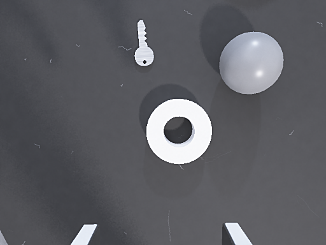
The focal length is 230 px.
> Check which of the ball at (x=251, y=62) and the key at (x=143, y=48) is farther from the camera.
the key
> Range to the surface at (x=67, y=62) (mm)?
about 250 mm
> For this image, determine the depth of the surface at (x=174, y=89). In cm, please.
about 25.3 cm
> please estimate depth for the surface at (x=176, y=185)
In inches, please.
about 10.4 in
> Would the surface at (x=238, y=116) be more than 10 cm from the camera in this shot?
yes
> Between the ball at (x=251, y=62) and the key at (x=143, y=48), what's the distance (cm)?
about 11.0 cm
